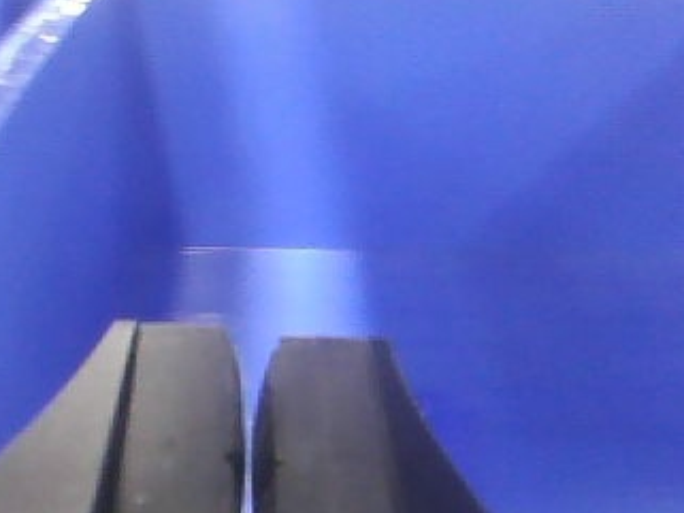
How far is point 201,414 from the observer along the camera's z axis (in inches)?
4.10

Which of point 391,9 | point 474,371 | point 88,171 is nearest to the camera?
point 88,171

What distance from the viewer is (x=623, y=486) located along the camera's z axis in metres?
0.416

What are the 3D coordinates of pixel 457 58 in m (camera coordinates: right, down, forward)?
(0.057, -0.099, 0.530)

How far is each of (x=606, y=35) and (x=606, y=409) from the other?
18.6 centimetres

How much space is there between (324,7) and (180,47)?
0.250 feet

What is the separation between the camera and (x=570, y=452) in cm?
43.2

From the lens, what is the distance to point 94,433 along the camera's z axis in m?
0.096

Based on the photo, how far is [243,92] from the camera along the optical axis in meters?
0.535

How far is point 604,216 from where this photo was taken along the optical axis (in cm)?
56.5

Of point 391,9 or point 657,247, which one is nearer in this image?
point 391,9

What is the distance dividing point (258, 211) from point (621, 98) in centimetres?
19.1

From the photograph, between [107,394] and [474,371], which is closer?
[107,394]

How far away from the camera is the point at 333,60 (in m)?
0.529

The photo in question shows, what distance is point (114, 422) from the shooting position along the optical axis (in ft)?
0.326

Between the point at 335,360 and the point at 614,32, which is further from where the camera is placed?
the point at 614,32

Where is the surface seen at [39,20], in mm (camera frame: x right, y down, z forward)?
(-112, -88, 378)

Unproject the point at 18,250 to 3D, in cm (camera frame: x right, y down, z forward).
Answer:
(-9.6, -0.2, 30.8)

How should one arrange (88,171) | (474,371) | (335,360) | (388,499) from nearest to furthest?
1. (388,499)
2. (335,360)
3. (88,171)
4. (474,371)

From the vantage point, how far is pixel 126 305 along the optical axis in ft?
1.627

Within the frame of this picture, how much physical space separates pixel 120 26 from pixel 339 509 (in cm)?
42.1

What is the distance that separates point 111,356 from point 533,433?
34.6 centimetres

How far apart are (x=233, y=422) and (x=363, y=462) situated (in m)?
0.014
